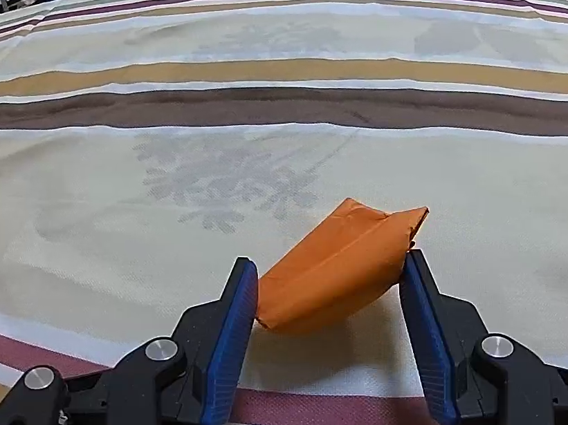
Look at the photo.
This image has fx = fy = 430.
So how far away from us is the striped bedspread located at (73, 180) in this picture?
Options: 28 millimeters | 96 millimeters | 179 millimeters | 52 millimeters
179 millimeters

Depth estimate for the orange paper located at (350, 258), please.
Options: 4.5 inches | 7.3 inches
4.5 inches

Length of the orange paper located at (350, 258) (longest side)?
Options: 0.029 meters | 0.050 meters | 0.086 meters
0.050 meters

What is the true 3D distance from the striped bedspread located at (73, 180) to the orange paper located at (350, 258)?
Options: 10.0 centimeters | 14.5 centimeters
14.5 centimeters

